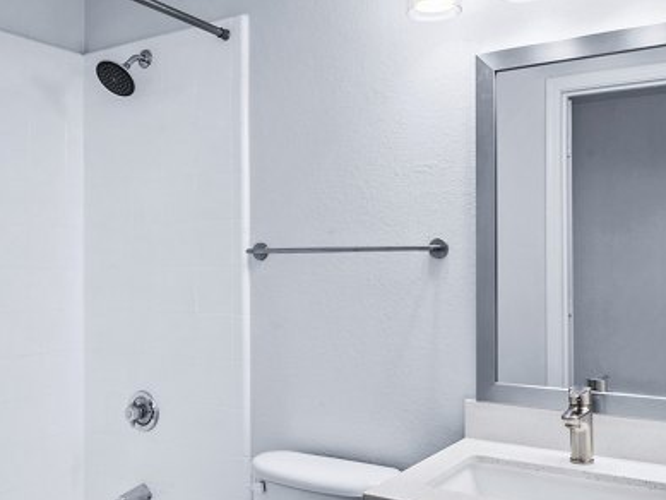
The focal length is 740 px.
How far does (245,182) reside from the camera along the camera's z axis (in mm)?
2303

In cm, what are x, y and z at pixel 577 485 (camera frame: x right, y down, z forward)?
(53, 51, 158)

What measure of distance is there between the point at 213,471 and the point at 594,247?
136cm

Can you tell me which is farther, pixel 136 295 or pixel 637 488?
pixel 136 295

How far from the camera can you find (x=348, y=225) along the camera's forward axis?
211 cm

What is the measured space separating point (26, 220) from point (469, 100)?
59.8 inches

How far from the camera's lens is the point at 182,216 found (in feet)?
7.97

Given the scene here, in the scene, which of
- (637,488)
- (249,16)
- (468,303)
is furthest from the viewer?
(249,16)

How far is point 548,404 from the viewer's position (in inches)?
69.8

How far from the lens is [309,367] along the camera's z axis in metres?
2.18

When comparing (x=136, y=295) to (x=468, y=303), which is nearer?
(x=468, y=303)

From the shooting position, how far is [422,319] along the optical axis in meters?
1.98

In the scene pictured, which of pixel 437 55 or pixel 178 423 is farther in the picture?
pixel 178 423

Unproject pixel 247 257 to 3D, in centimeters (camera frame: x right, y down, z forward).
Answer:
(-27, 2, 230)

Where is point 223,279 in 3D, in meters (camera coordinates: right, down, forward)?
(-0.35, 0.10, 2.34)

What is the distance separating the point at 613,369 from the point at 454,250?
1.59ft

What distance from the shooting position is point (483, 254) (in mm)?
1867

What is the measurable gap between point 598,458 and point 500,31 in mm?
1057

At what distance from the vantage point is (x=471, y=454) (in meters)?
1.71

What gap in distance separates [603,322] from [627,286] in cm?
10

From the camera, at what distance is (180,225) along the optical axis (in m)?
2.43

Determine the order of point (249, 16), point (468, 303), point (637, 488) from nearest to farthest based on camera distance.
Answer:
1. point (637, 488)
2. point (468, 303)
3. point (249, 16)

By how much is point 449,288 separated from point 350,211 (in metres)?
0.37
